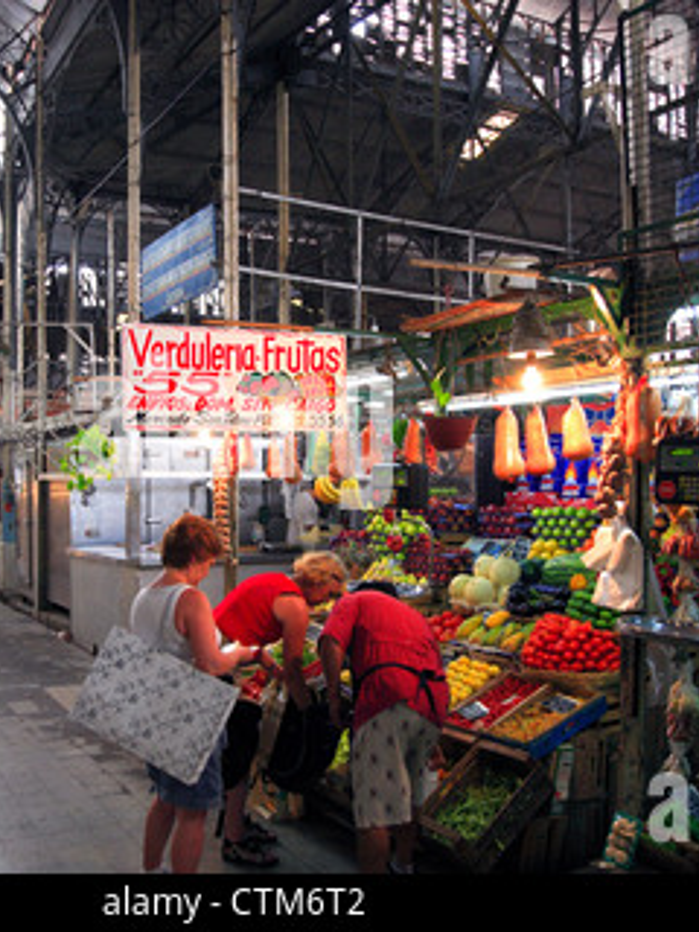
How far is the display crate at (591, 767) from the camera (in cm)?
421.3
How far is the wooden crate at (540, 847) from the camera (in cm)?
405.9
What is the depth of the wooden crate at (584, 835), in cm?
421.9
